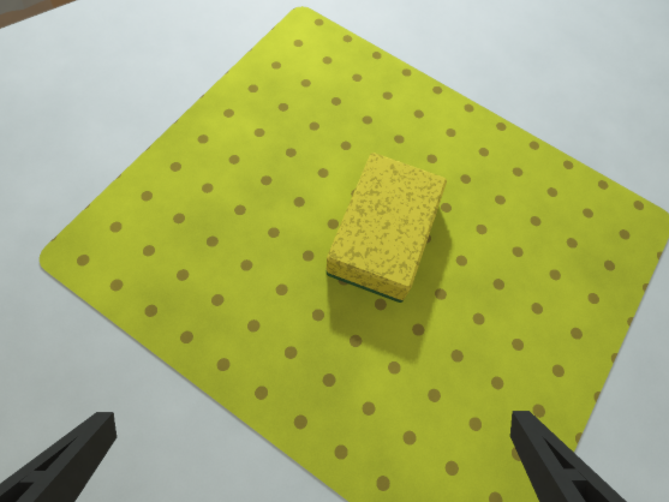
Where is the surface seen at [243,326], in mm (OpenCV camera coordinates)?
(-61, 50, 330)

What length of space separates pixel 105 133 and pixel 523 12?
1.258ft

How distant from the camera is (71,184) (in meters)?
0.36

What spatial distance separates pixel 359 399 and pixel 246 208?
157 mm

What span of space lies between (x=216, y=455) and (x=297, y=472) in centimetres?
5.0

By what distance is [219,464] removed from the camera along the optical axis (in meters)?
0.30

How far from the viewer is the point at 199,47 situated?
417 mm

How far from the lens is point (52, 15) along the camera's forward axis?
423 millimetres

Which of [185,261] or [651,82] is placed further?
[651,82]

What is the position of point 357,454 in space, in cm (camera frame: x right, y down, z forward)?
(1.4, 12.5, 30.3)

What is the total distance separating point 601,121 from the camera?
15.93 inches

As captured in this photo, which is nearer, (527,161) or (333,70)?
(527,161)

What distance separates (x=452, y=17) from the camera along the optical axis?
0.44 m

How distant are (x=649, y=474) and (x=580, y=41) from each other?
36.0cm

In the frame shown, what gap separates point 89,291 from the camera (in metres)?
0.34

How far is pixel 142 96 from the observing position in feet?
1.30

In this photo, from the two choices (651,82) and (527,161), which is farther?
(651,82)
